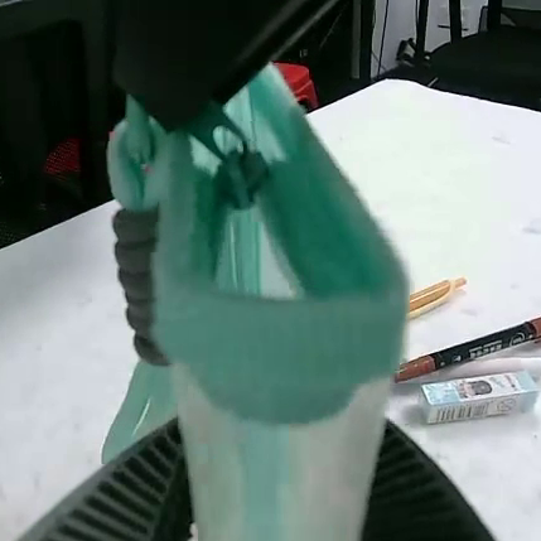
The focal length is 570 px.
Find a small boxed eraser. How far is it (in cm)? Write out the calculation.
Position in the image: (507, 394)
Edge pixels: (422, 404), (537, 390)
Span in the image = sqrt((537 - 422)**2 + (404 - 390)**2) = 116 px
True span ~ 5.8 cm
Depth = focal length * true span / span in the image = 570 * 5.8 / 116 = 28.5 cm
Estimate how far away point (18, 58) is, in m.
0.486
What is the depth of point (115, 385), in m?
0.344
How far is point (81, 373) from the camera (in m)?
0.354
